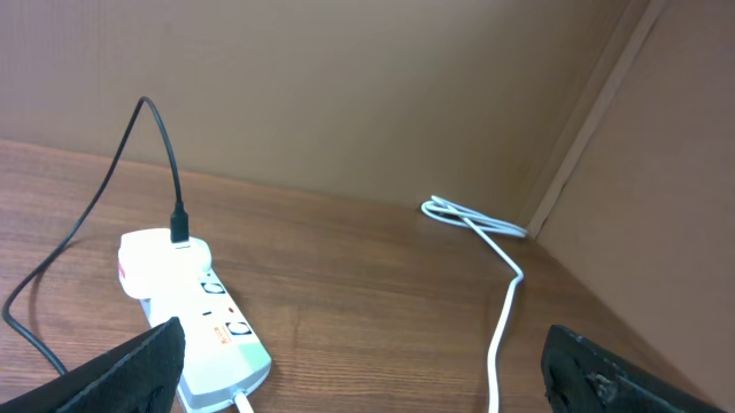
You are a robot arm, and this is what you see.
From the viewpoint of this photo, pixel (417, 225) is 65 centimetres away.
Along the camera's viewing axis, pixel (500, 113) is 67 centimetres out.
The direct distance between pixel (346, 215) and pixel (614, 194) works out to 45 centimetres.
Checking pixel (614, 194) against pixel (351, 368), the farther from the camera turns out to be pixel (614, 194).
